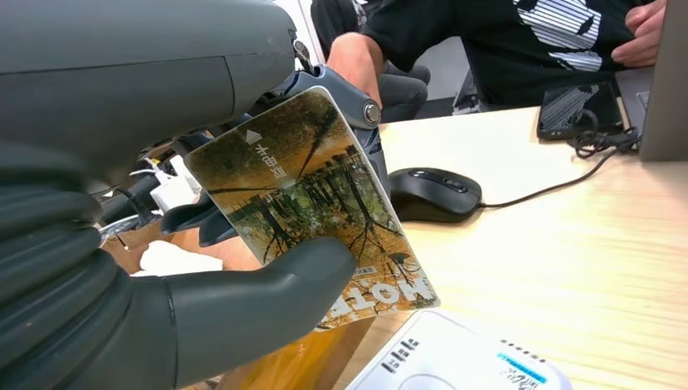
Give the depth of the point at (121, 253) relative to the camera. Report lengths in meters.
0.302
